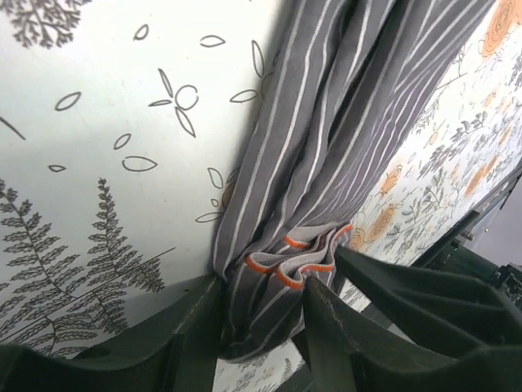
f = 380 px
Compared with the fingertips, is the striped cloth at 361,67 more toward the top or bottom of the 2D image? Top.
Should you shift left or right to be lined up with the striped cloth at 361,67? Right.
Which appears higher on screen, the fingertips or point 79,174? Point 79,174.
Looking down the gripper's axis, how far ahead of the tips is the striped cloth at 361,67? 1.7 in.
